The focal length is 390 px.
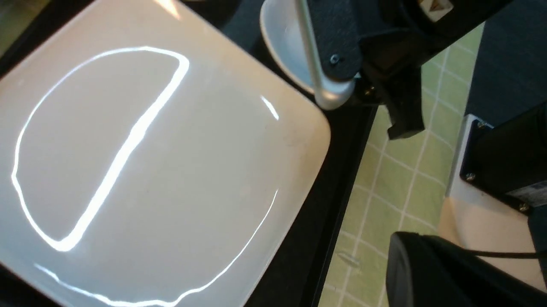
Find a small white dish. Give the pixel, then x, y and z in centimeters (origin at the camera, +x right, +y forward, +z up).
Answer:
[282, 42], at (0.7, 38.5, 11.5)

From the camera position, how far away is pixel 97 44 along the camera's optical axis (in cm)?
32.5

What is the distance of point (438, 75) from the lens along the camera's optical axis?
44.7 centimetres

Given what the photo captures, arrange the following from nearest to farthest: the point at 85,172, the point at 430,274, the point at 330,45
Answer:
the point at 430,274, the point at 330,45, the point at 85,172

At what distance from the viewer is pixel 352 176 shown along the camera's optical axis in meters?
0.361

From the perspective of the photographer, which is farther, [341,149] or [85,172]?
[341,149]

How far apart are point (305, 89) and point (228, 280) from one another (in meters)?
0.185

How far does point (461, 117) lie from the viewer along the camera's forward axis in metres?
0.438

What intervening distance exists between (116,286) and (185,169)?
0.101 m

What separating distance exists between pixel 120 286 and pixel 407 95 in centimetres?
25.1

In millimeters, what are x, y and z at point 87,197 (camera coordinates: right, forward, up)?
(-140, 289, -29)

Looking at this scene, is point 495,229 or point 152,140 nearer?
point 152,140

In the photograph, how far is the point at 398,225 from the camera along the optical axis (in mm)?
368

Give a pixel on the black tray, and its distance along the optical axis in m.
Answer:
[316,239], 0.332 m

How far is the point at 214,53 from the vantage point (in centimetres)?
35.6

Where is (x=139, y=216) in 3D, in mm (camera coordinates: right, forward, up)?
(-103, 296, -45)

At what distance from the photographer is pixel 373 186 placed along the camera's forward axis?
374 mm

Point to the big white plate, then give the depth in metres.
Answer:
(170, 149), 0.319 metres

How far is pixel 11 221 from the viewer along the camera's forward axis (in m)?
0.268

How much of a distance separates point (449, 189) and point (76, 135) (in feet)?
1.171
